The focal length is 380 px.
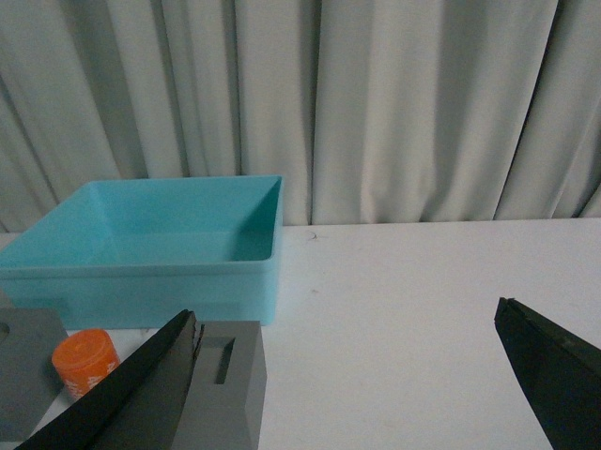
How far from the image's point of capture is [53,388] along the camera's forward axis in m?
0.370

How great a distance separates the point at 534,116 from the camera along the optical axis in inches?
21.37

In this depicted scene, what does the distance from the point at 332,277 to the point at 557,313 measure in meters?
0.285

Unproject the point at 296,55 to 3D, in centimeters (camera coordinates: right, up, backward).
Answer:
(-0.6, 23.8, -50.9)

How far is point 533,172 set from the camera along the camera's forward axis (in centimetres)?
59.4

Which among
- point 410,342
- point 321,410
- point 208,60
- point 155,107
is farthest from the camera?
point 155,107

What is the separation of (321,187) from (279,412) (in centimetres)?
35.6

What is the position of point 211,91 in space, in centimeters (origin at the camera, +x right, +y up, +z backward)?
(-12.4, 19.3, -51.9)

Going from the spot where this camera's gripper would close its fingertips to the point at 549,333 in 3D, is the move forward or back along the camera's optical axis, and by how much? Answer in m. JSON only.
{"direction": "back", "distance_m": 0.019}

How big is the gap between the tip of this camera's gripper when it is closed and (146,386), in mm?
48

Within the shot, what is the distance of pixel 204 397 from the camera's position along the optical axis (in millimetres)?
283

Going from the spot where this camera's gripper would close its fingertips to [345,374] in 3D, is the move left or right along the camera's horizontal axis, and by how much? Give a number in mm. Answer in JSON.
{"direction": "right", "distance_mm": 39}

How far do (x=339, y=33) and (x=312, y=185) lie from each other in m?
0.231

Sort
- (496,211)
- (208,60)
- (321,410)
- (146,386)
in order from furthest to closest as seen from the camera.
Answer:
(496,211), (208,60), (321,410), (146,386)

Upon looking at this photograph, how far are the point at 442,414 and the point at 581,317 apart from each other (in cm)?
24.3

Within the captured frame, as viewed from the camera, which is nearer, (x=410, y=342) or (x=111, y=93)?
(x=410, y=342)

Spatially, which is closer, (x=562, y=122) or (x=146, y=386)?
(x=146, y=386)

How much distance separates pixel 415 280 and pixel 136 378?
1.607ft

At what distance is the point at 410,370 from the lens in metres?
0.394

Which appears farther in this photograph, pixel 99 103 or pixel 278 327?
pixel 99 103

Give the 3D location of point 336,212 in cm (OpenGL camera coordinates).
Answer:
(6.1, 2.9, -64.1)

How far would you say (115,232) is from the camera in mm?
634

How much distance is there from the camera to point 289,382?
38.6cm

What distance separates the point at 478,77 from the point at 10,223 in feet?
2.635

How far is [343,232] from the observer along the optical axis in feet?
2.067

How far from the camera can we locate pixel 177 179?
1.925 ft

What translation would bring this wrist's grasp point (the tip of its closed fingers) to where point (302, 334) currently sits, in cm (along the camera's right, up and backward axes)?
(-0.6, -10.2, -34.2)
